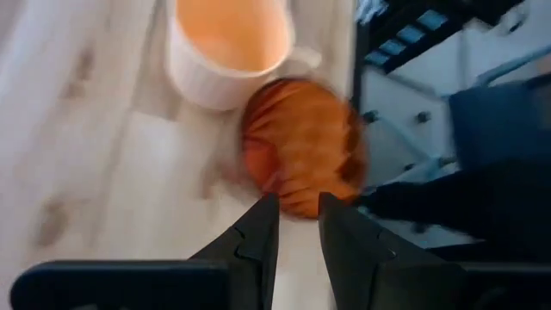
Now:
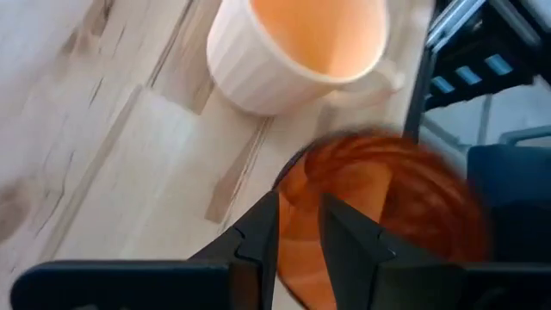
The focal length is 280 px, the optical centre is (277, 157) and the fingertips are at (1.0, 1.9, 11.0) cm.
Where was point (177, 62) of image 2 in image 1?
[152, 84]
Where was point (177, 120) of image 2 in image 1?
[160, 129]
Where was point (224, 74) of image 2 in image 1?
[184, 88]
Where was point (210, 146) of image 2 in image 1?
[189, 143]
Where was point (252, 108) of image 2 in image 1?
[214, 106]
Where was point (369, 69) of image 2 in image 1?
[284, 57]
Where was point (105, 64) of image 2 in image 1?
[96, 100]
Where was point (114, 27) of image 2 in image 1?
[97, 71]
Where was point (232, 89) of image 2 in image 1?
[194, 97]
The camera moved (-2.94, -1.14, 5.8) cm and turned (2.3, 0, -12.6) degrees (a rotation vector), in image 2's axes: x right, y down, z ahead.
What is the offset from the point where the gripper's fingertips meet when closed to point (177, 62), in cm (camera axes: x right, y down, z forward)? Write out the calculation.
In image 1: (152, 84)
Lens distortion: small
Without the rotation = (152, 84) rotated by (-2.3, 0, 12.6) degrees = (171, 71)
Shift in y = 71 - 62 = 9 px, too small to triangulate
Depth ≈ 19.4 cm
Right of the camera = (x - centre x) · depth / focal length = (177 - 277) · 19.4 / 280 = -6.9 cm
Down from the camera = (y - centre y) · depth / focal length = (62 - 157) · 19.4 / 280 = -6.6 cm
Offset = (right, down, depth) - fingertips = (-6.9, -6.6, 19.4) - (1.0, 1.9, 11.0) = (-7.9, -8.5, 8.4) cm
Is that point where the fingertips would close? no
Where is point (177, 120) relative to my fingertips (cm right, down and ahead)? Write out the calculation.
In image 1: (160, 129)
Lens distortion: small
Without the rotation = (160, 129) rotated by (-2.3, 0, 12.6) degrees = (168, 116)
Shift in x = 168 - 177 = -9 px, too small to triangulate
Depth ≈ 19.0 cm
Right of the camera = (x - centre x) · depth / focal length = (177 - 277) · 19.0 / 280 = -6.8 cm
Down from the camera = (y - centre y) · depth / focal length = (120 - 157) · 19.0 / 280 = -2.5 cm
Offset = (right, down, depth) - fingertips = (-6.8, -2.5, 19.0) - (1.0, 1.9, 11.0) = (-7.8, -4.4, 8.0) cm
Is that point where the fingertips would close? no
